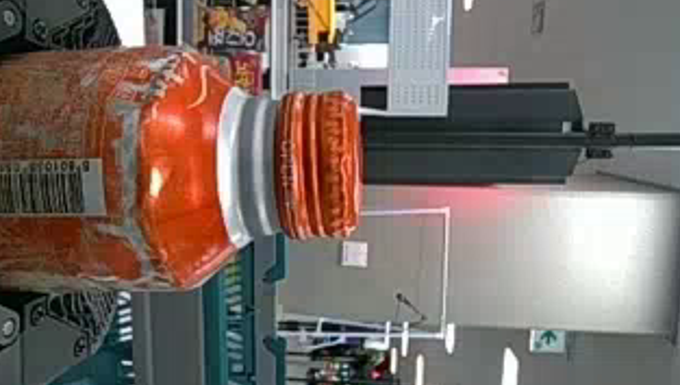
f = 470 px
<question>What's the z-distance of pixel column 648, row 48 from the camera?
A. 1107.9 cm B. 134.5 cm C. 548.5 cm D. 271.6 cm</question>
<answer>D. 271.6 cm</answer>
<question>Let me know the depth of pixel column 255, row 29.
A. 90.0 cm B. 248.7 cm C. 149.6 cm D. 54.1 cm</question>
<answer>C. 149.6 cm</answer>
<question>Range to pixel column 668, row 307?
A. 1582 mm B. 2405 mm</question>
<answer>B. 2405 mm</answer>
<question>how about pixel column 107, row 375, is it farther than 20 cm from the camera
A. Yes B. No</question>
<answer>A. Yes</answer>
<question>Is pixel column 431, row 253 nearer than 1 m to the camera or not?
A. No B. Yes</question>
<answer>A. No</answer>
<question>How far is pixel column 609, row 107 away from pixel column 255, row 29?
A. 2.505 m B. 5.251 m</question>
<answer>A. 2.505 m</answer>
